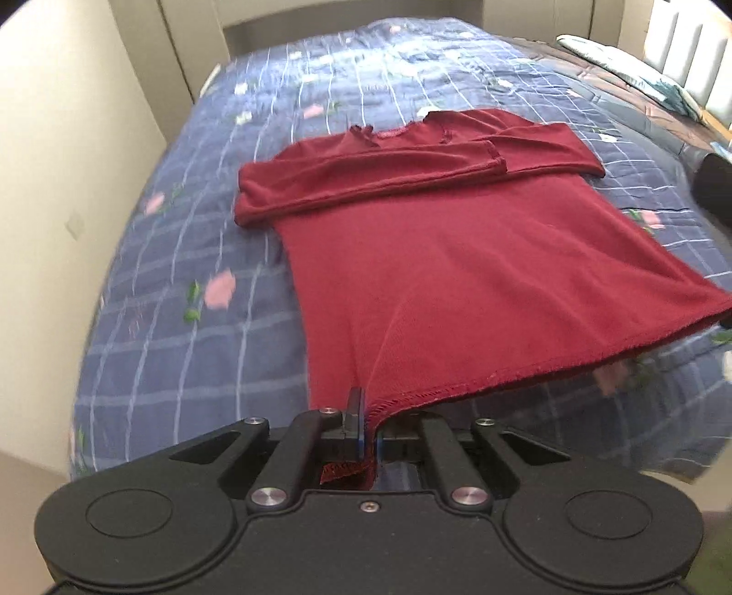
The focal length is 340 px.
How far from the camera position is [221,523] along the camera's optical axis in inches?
1.94

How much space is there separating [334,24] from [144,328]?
2070 mm

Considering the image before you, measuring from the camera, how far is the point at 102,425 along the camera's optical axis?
270 mm

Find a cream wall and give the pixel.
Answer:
(55, 184)

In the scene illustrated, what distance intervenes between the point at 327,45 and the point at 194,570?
1276 mm

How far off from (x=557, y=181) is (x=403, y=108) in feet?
1.09

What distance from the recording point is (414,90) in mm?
598

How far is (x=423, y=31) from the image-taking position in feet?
2.75

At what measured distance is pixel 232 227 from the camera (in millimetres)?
405

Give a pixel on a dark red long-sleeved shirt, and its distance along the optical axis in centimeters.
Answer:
[458, 256], 29.6 centimeters

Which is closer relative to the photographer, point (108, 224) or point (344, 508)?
point (344, 508)

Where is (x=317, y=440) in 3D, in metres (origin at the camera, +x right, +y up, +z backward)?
(-0.015, -0.035, -0.092)

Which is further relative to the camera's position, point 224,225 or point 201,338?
point 224,225

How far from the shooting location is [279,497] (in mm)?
59

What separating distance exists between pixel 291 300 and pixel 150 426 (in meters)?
0.19

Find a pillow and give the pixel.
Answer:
(640, 78)

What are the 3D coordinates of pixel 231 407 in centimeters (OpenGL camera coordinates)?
(-12.4, -8.0, -27.9)

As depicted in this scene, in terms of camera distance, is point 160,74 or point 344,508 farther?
point 160,74

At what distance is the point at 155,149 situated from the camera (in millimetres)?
1454

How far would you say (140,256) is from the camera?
0.40m
